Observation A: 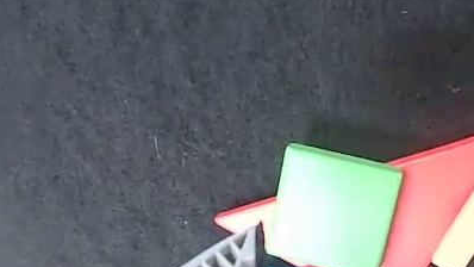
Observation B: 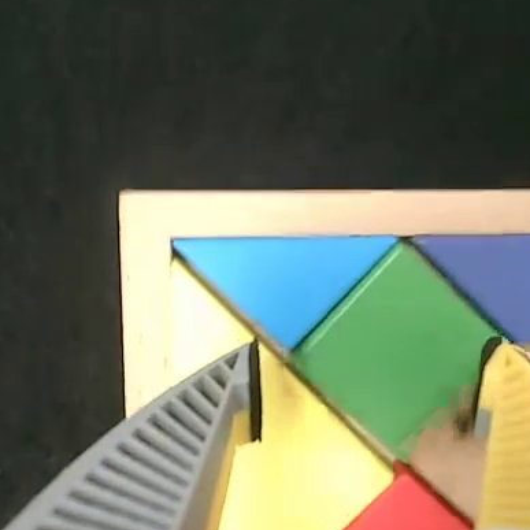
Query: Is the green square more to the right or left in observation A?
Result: Right
